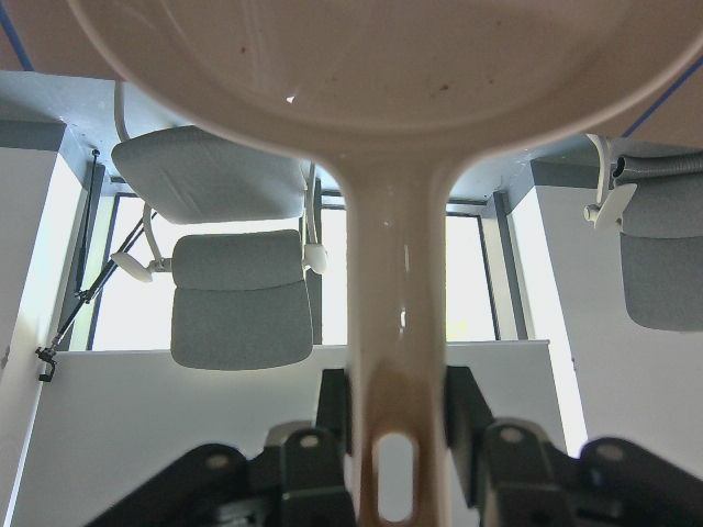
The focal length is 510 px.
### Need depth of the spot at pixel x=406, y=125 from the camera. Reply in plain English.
The distance between the camera and the spot at pixel x=406, y=125 comes out to 0.19m.

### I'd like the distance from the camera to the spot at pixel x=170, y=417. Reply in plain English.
The scene depth at the spot at pixel x=170, y=417 is 1.65m.

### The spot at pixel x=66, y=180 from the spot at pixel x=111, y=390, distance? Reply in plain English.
The Euclidean distance from the spot at pixel x=66, y=180 to the spot at pixel x=111, y=390 measures 0.75m.

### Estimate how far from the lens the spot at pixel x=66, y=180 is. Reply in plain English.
From where the picture was taken, the spot at pixel x=66, y=180 is about 1.80m away.

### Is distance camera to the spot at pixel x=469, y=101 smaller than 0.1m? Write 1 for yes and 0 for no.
0

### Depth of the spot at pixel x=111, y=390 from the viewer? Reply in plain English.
Seen from the camera, the spot at pixel x=111, y=390 lies at a depth of 1.67m.

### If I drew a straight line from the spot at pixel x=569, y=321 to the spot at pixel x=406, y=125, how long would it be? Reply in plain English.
Straight-line distance, the spot at pixel x=569, y=321 to the spot at pixel x=406, y=125: 1.82m.

